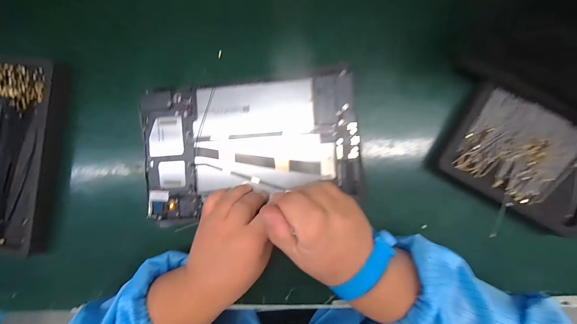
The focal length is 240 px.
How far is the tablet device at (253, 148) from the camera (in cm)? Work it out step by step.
Opposite edges: (144, 164), (359, 133)
True size ~ 23.9 cm
Size in pixels = sqrt((359 - 144)**2 + (164 - 133)**2) = 217 px
Distance = focal length * true size / size in pixels = 240 * 23.9 / 217 = 26.4 cm
